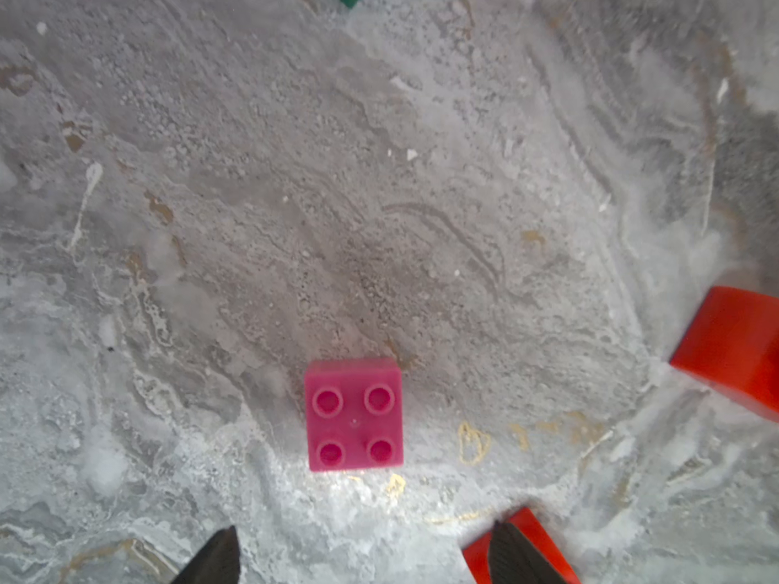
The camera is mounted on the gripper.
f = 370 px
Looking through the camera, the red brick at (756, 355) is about 124 mm away.
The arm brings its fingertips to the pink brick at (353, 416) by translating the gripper 4 mm to the left, 13 mm up and 30 mm forward.
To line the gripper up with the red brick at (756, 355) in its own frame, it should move 131 mm to the right and 26 mm up.
